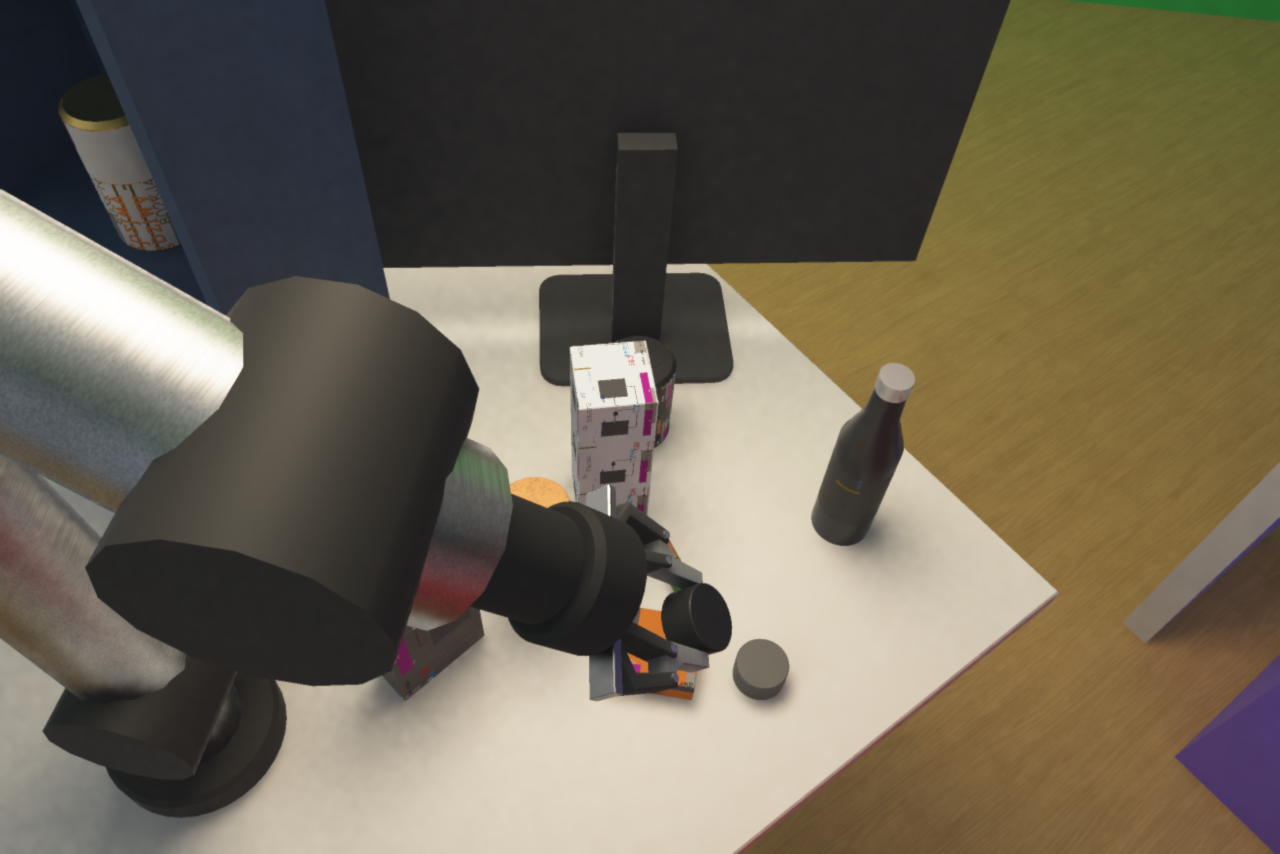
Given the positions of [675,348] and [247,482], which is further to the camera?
[675,348]

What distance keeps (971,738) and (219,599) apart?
1754 millimetres

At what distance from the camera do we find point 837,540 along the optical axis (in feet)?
3.26

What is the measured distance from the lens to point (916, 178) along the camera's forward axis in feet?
3.30

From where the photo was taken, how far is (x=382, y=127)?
0.92 m

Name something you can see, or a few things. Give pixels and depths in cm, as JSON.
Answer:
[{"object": "monitor", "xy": [655, 144], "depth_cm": 92.8}, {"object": "box", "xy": [613, 421], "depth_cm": 85.9}]

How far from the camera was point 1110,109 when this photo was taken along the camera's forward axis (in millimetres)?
3045

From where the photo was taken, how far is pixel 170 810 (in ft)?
2.61

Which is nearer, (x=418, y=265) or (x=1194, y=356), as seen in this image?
(x=418, y=265)

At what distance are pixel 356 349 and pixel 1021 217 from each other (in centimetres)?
268.2

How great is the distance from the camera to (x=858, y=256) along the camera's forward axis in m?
1.09

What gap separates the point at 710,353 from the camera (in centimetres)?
113.5

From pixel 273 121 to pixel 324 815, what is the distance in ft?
1.80

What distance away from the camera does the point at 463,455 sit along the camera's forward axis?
1.310 feet

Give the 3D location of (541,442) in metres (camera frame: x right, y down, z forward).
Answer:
(-0.105, 0.017, 1.061)

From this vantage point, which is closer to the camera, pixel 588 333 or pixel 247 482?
pixel 247 482

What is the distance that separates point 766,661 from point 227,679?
451 millimetres

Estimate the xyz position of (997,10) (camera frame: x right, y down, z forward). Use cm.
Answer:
(31.1, -36.2, 86.2)
